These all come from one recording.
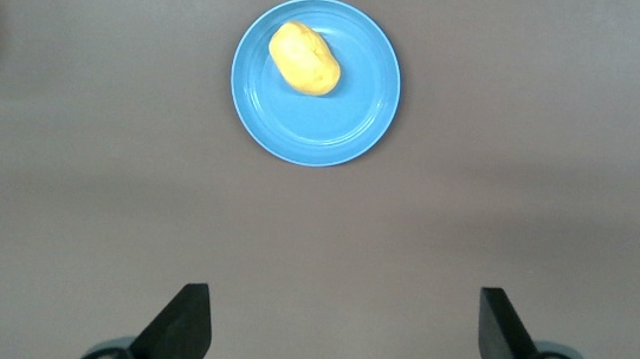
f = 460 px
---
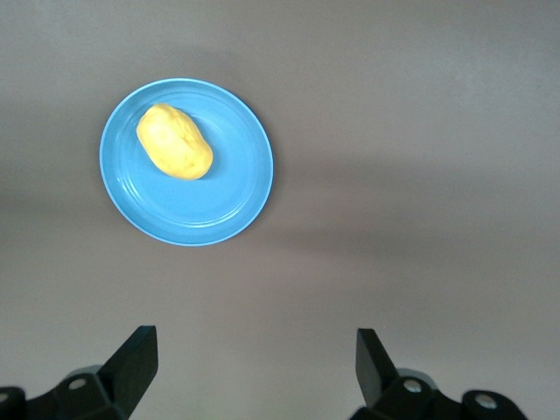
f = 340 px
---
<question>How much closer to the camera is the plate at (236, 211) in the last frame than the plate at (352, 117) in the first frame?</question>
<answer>13 cm</answer>
